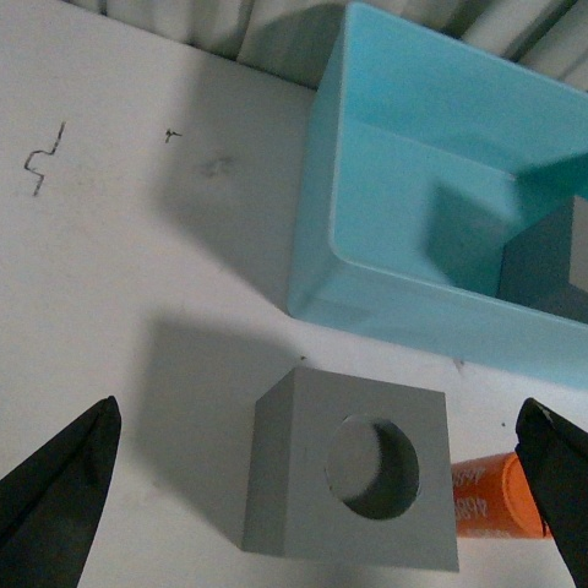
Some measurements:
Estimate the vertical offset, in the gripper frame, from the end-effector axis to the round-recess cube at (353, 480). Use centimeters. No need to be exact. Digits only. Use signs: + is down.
13

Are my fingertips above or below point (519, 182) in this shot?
below

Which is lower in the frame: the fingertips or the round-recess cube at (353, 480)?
the round-recess cube at (353, 480)

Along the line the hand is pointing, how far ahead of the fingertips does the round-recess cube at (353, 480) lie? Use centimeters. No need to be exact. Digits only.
9

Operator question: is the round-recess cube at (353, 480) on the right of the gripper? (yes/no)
yes

